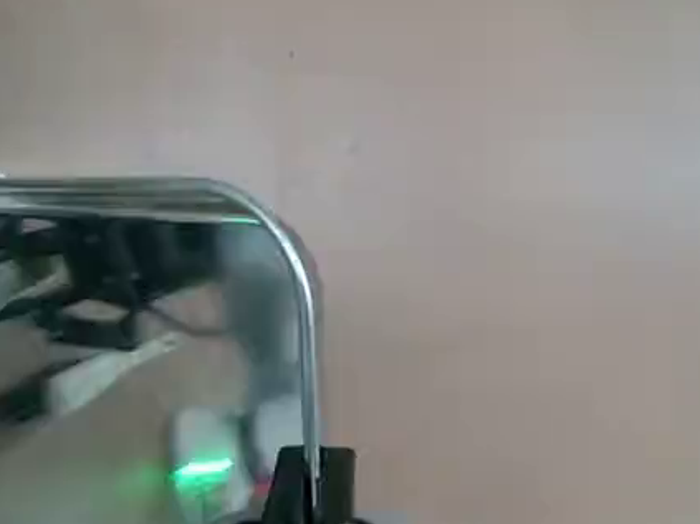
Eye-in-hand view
[INFO] lens-to-point at (124, 91) distance: 0.484 m
[INFO] closest between the point at (10, 304) and the point at (639, 460): the point at (10, 304)
[INFO] lens-to-point at (225, 52) distance: 0.528 m
[INFO] proximity winner the point at (139, 443) vs the point at (619, 86): the point at (139, 443)
